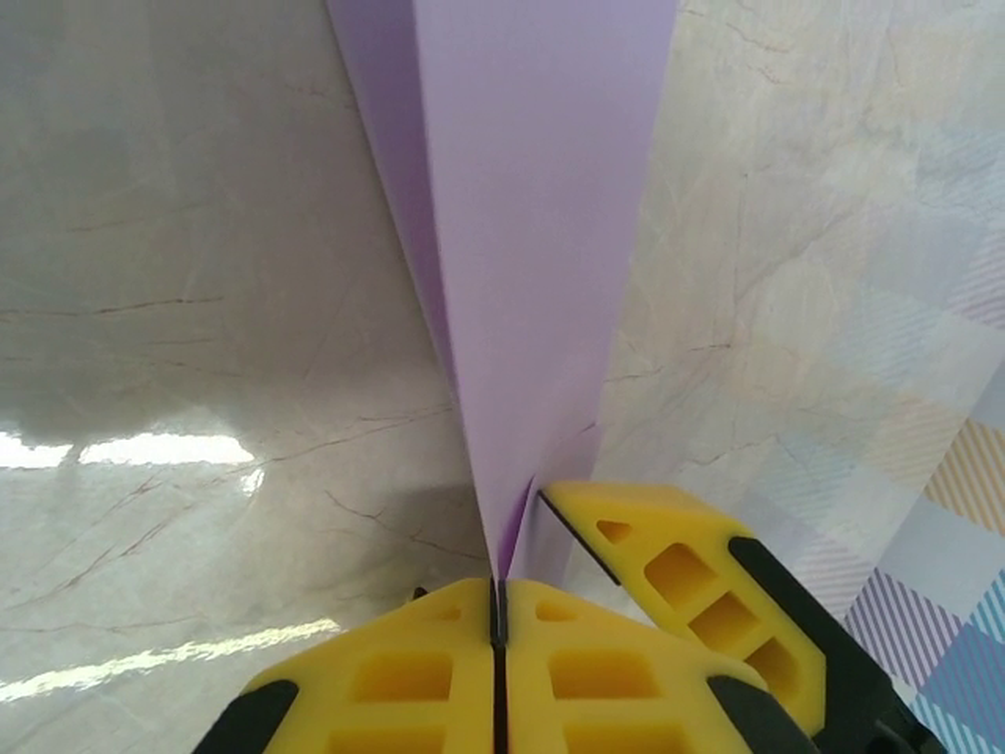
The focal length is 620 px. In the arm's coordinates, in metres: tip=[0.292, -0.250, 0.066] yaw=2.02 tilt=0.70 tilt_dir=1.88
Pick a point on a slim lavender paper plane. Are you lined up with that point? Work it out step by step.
Slim lavender paper plane: pixel (507, 110)
Where the gripper would land if lowered straight down: (345, 460)
Error right in the picture ≈ 0.039 m
Error up in the picture ≈ 0.062 m
Picture right, in the arm's axes = (cos(yaw), sin(yaw)) = (cos(2.02), sin(2.02)) = (-0.434, 0.901)
Picture up, in the arm's axes = (-sin(yaw), cos(yaw)) = (-0.901, -0.434)
Move = error right × picture right + error up × picture up = 0.039 × (-0.434, 0.901) + 0.062 × (-0.901, -0.434) = (-0.073, 0.008) m
New position = tip + move = (0.292, -0.250) + (-0.073, 0.008) = (0.219, -0.242) m
Length of the move = √((-0.073)² + 0.008²) = 0.073 m
Lined up (within 0.02 m)? 0.073 ≥ 0.02, so no
